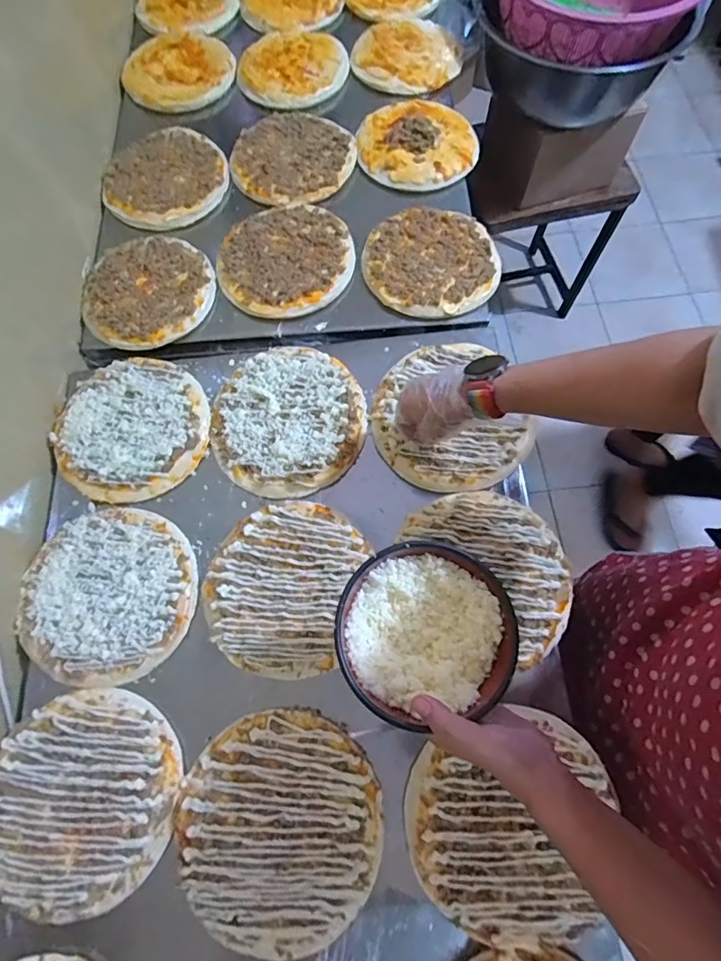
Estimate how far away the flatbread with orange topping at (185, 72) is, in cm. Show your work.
Edges: (121, 72), (236, 72)
Physical span: about 21.7 cm
Span in pixels = 236 - 121 = 115 px
Focal length: about 480 px
Depth = focal length * physical span / span in pixels = 480 * 21.7 / 115 = 90.6 cm
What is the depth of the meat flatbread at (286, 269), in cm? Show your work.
Edges: (216, 262), (355, 262)
Physical span: about 21.3 cm
Span in pixels = 355 - 216 = 139 px
Depth = focal length * physical span / span in pixels = 480 * 21.3 / 139 = 73.6 cm
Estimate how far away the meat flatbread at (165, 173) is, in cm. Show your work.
Edges: (101, 182), (229, 182)
Physical span: about 21.5 cm
Span in pixels = 229 - 101 = 128 px
Depth = focal length * physical span / span in pixels = 480 * 21.5 / 128 = 80.6 cm
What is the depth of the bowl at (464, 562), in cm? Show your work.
Edges: (426, 540), (426, 732)
Physical span: about 16.1 cm
Span in pixels = 732 - 540 = 192 px
Depth = focal length * physical span / span in pixels = 480 * 16.1 / 192 = 40.3 cm
